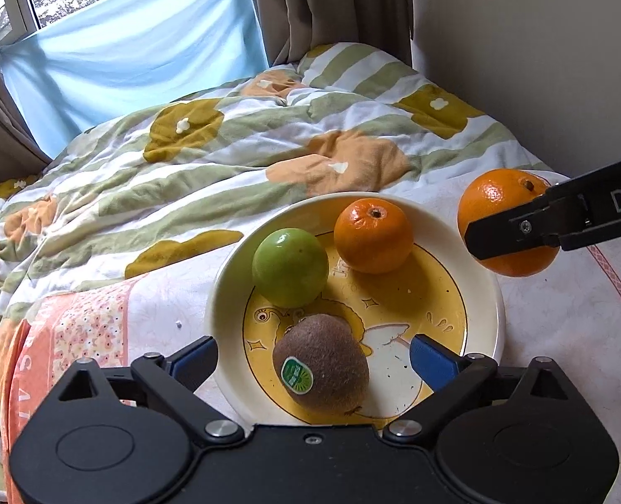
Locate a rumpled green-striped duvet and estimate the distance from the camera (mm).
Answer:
[219,163], 697 mm

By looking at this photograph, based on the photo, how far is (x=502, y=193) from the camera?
0.127 meters

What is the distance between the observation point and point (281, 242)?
0.668 feet

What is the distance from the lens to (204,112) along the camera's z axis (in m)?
0.753

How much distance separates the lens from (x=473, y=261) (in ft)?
0.668

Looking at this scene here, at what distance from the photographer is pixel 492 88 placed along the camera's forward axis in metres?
0.802

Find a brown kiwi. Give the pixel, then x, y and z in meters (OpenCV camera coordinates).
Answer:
(321, 363), at (0.006, 0.059, 0.157)

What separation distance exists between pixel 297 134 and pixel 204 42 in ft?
2.762

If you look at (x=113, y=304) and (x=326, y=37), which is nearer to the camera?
(x=113, y=304)

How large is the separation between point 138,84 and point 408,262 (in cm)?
138.9

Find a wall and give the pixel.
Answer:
(548, 63)

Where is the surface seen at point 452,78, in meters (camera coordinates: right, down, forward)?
(0.538, -0.672, 0.966)

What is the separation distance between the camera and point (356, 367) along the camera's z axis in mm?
160

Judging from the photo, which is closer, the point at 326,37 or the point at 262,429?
the point at 262,429

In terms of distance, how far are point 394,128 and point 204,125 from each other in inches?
18.84

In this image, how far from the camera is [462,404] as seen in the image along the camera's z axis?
0.069 meters

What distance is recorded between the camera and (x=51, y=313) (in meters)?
0.272

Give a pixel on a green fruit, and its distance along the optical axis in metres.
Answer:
(290,268), 0.199 metres

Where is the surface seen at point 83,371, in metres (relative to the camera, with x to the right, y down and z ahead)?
(-0.073, 0.037, 0.075)

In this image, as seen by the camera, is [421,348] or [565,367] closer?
[421,348]

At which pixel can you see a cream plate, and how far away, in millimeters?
(483, 279), 193 millimeters

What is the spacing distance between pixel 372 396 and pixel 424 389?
0.034 m
